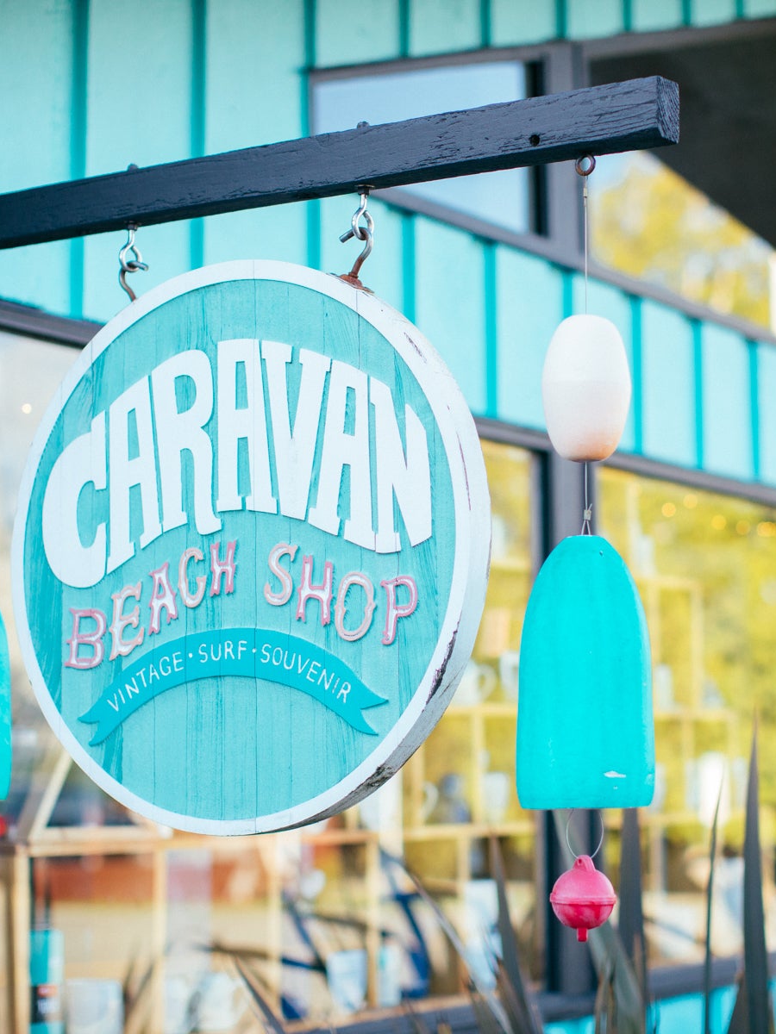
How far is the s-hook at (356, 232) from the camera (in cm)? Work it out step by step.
Opposite edges: (361, 186), (361, 289)
Physical span: about 11.3 cm
Span in the image = 289 - 186 = 103 px
Focal length: about 1450 px
Depth = focal length * physical span / span in the image = 1450 * 11.3 / 103 = 159.1 cm
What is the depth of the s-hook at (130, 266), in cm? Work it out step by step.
Opposite edges: (132, 224), (132, 302)
Physical span: about 9.4 cm
Span in the image = 302 - 224 = 78 px
Depth = focal length * physical span / span in the image = 1450 * 9.4 / 78 = 174.7 cm
